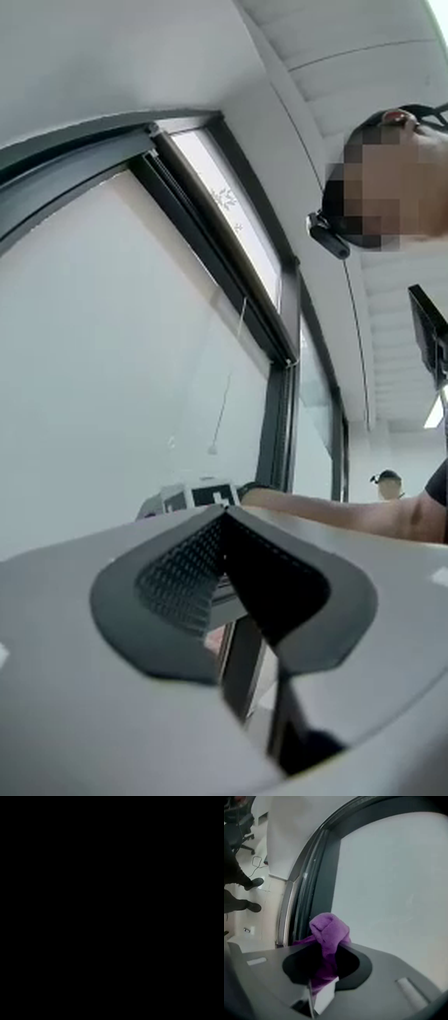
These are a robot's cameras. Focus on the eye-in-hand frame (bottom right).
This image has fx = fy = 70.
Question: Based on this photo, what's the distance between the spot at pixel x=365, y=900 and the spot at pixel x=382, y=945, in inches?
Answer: 3.3 inches

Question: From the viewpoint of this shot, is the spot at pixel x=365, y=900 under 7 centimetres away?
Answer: no

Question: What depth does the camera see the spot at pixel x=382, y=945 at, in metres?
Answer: 0.089 metres

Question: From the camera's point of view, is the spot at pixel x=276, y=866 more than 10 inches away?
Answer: yes

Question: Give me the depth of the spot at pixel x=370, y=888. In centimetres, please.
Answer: 12.3 centimetres

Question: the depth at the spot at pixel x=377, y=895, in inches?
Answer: 4.5 inches

